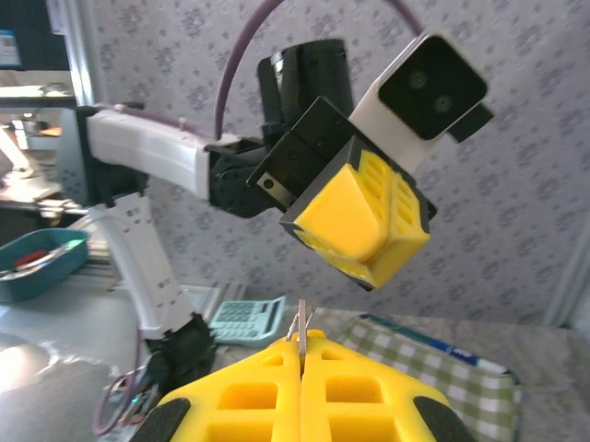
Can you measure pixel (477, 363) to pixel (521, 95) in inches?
19.3
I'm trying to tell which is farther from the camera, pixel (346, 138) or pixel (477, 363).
pixel (477, 363)
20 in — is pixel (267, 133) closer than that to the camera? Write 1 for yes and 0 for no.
1
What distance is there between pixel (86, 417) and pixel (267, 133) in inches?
20.6
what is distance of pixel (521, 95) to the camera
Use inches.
25.3
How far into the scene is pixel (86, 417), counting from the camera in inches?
20.9
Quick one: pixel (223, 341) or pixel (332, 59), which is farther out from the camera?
pixel (223, 341)
